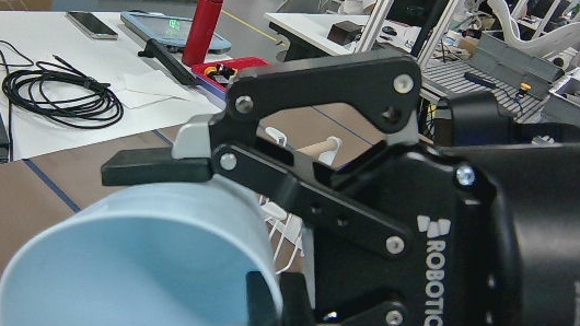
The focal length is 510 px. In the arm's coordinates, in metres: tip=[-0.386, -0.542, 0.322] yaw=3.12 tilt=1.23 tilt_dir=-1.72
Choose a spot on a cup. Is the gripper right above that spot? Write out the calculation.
Cup: at (145, 269)
Where the gripper would land: below the image
Gap right in the image ≈ -0.043 m
Gap up in the image ≈ 0.035 m
Image right, in the arm's axes = (cos(yaw), sin(yaw)) = (cos(3.12), sin(3.12)) = (-1.000, 0.022)
Image up, in the arm's axes = (-sin(yaw), cos(yaw)) = (-0.022, -1.000)
Move = gap right × image right + gap up × image up = -0.043 × (-1.000, 0.022) + 0.035 × (-0.022, -1.000) = (0.042, -0.036) m
Goal = tip + move = (-0.386, -0.542) + (0.042, -0.036) = (-0.344, -0.578) m
Distance to move = √(0.042² + (-0.036)²) = 0.055 m
Lined up (within 0.02 m)? 0.055 ≥ 0.02, so no
